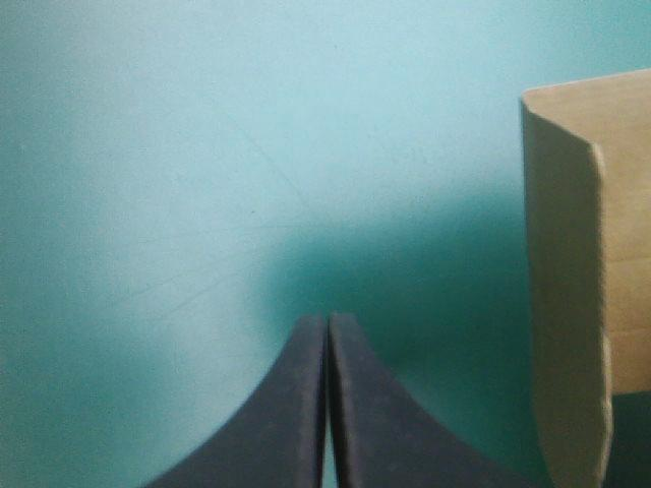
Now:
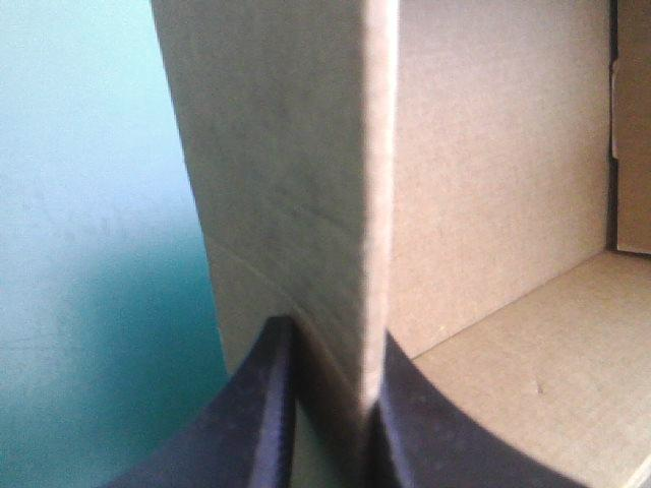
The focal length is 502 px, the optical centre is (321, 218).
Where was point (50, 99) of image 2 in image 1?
[386, 44]
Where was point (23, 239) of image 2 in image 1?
[378, 146]
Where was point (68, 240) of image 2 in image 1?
[403, 150]
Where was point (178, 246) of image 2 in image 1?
[469, 162]
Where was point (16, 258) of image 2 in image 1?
[375, 160]
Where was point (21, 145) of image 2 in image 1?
[372, 79]
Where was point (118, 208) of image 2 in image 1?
[431, 129]
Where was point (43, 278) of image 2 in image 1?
[391, 175]
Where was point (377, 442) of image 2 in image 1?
on the gripper
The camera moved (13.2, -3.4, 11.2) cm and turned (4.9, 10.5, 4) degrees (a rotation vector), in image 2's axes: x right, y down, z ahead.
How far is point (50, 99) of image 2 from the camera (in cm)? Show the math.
In image 1: (386, 44)
Lens distortion: small
Corrected for the turn = (386, 44) rotated by (-4.9, -10.5, -4) degrees = (283, 91)
Disparity in x = 283 − 50 = 233 px
Pixels from centre = 283 − 321 = -38 px
Depth = (focal length × move right − pixels from centre × move ahead) ÷ disparity = (502 × 13.2 − (-38) × 11.2) ÷ 233 = (6626.4 − (-425.6)) ÷ 233 = 7052 ÷ 233 = 30.3 cm
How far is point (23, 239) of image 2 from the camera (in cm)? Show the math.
In image 1: (378, 146)
Lens distortion: small
Corrected for the turn = (378, 146) rotated by (-4.9, -10.5, -4) degrees = (282, 189)
Disparity in x = 282 − 23 = 259 px
Pixels from centre = 282 − 321 = -39 px
Depth = (focal length × move right − pixels from centre × move ahead) ÷ disparity = (502 × 13.2 − (-39) × 11.2) ÷ 259 = (6626.4 − (-436.8)) ÷ 259 = 7063.2 ÷ 259 = 27.3 cm
